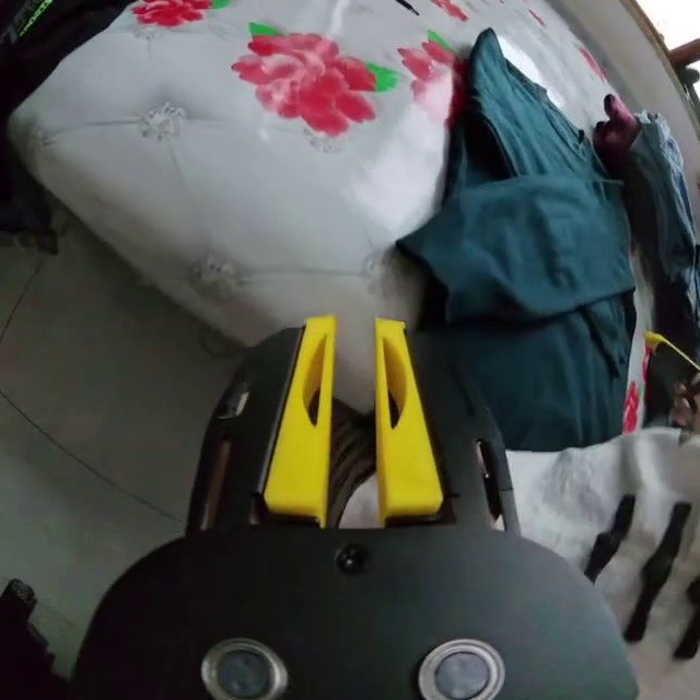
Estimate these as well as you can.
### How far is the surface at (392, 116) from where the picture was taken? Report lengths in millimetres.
Maybe 238 mm.

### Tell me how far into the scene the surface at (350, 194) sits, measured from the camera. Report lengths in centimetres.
Close to 21.7 cm.

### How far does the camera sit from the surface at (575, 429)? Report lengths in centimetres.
The depth is 32.6 cm.

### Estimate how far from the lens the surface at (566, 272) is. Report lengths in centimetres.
Somewhere near 32.4 cm.

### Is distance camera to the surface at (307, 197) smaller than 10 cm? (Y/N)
N.

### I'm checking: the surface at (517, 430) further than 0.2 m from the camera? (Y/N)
Y.

